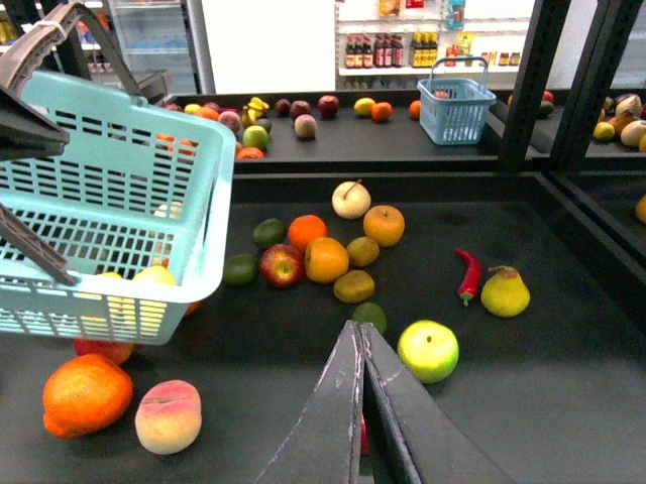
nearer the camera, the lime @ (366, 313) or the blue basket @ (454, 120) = The lime
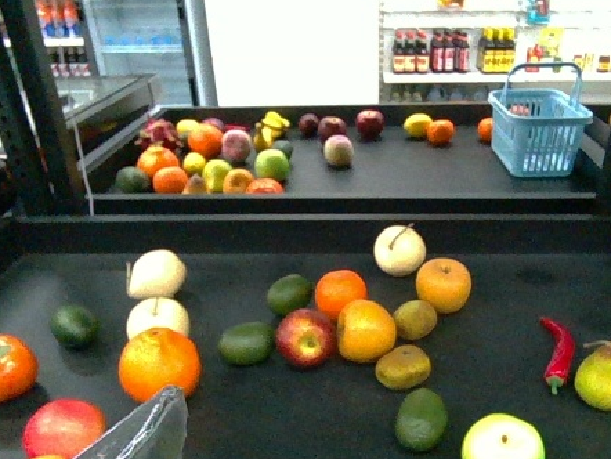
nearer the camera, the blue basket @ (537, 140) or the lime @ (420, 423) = The lime
